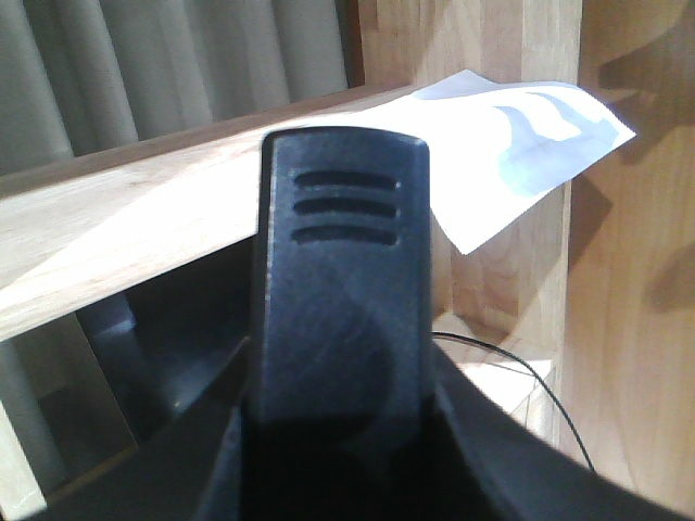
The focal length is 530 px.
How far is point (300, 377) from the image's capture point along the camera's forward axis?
0.292 feet

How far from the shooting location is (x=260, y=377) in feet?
0.290

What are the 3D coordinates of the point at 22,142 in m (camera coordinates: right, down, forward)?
(-0.327, -0.097, 0.569)

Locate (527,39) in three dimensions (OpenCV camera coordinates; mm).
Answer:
(204, -208, 576)

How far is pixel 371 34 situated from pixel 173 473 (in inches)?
28.73

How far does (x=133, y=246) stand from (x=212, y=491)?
0.794 feet

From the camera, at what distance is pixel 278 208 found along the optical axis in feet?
0.303

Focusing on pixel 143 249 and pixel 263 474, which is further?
pixel 143 249

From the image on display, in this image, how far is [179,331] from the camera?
60.1cm

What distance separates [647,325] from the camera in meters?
0.662

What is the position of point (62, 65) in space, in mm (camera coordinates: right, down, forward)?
(-302, -189, 604)

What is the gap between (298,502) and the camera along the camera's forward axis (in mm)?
84

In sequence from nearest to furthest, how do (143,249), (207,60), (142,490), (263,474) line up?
1. (142,490)
2. (263,474)
3. (143,249)
4. (207,60)

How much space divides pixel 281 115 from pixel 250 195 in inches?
10.84

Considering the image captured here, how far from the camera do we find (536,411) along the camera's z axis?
2.212ft

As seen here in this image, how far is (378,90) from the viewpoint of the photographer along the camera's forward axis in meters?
0.688

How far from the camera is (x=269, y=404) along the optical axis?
88 millimetres

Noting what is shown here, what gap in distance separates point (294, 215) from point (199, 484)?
4.5 centimetres

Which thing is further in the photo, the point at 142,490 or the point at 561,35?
the point at 561,35

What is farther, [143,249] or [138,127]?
[138,127]

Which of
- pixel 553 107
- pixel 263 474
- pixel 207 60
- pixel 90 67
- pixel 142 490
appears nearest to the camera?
pixel 142 490

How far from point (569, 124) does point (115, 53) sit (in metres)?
0.500
